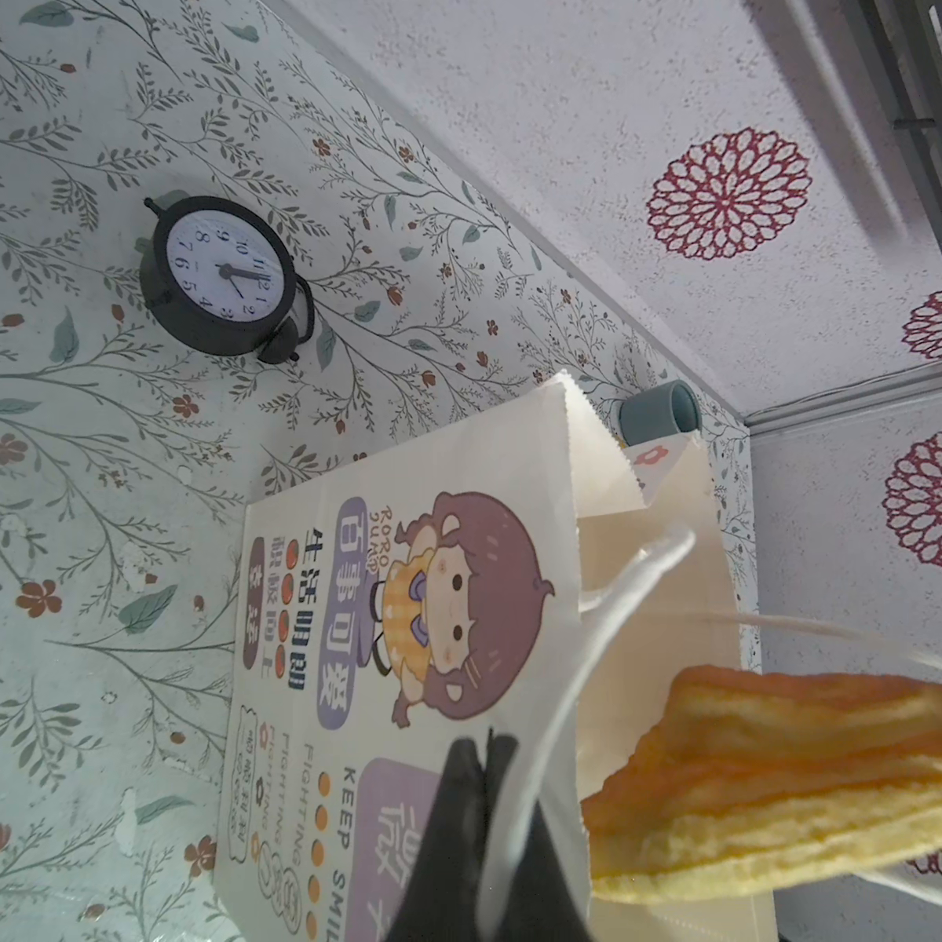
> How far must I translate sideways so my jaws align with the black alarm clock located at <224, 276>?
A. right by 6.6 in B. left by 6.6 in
B. left by 6.6 in
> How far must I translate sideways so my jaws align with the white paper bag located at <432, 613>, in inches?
left by 0.5 in
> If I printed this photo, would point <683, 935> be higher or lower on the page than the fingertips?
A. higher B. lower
B. lower
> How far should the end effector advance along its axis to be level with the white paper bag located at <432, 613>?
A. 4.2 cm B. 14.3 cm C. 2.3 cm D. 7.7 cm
A. 4.2 cm
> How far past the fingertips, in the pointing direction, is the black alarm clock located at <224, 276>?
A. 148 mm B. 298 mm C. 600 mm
B. 298 mm
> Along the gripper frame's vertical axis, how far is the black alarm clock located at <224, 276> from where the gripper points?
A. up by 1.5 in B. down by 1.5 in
A. up by 1.5 in
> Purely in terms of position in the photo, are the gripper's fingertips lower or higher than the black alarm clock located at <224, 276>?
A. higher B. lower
B. lower
